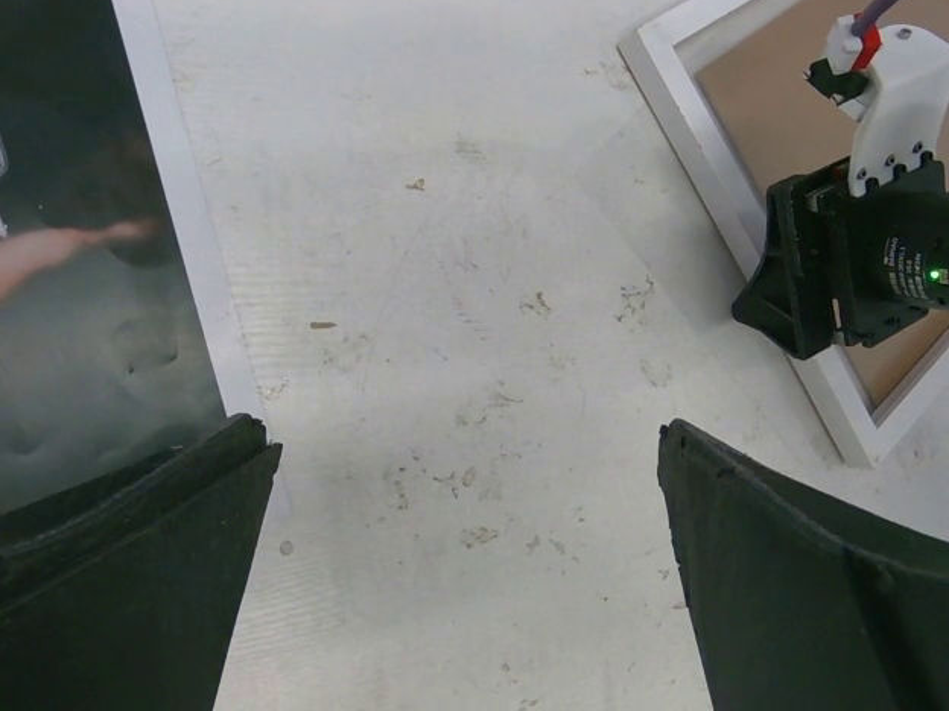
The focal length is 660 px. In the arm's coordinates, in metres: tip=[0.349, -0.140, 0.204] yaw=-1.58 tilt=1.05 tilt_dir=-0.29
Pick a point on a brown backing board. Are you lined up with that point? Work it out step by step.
Brown backing board: at (788, 132)
Spot straight below the gripper: (307, 424)
Offset right in the picture ≈ 0.331 m
Offset up in the picture ≈ 0.211 m
Picture right, in the arm's axes = (cos(yaw), sin(yaw)) = (cos(-1.58), sin(-1.58)) = (-0.009, -1.000)
Picture up, in the arm's axes = (-sin(yaw), cos(yaw)) = (1.000, -0.009)
Move = offset right × picture right + offset up × picture up = 0.331 × (-0.009, -1.000) + 0.211 × (1.000, -0.009) = (0.208, -0.333) m
Goal = tip + move = (0.349, -0.140) + (0.208, -0.333) = (0.557, -0.473) m
Distance to move = √(0.208² + (-0.333)²) = 0.393 m
Lined up (within 0.02 m)? 0.393 ≥ 0.02, so no
